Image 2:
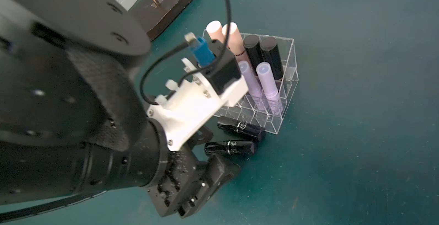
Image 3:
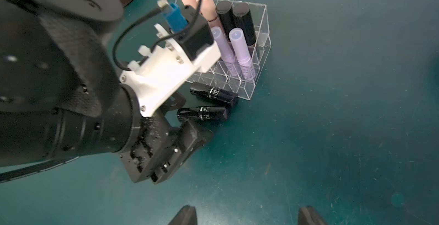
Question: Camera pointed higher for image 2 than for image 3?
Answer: yes

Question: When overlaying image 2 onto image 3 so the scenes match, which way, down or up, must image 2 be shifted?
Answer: up

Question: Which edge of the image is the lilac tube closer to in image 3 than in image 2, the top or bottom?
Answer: top

